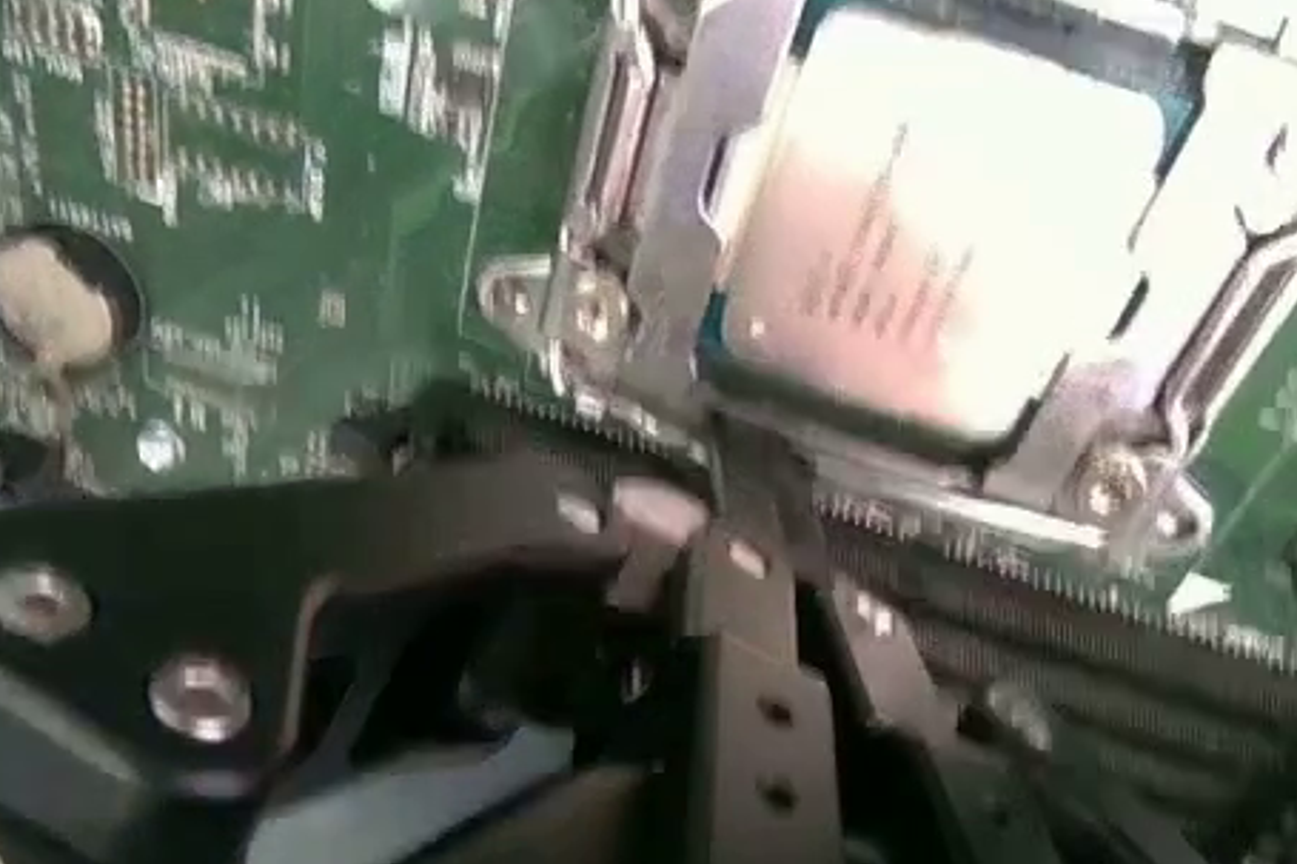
How far away does the cpu sit from the point where this was shot?
Answer: 0.127m
In this image, is the cpu narrower than 0.1m?
Answer: yep
The black linkage — depth?
Answer: 0.086m
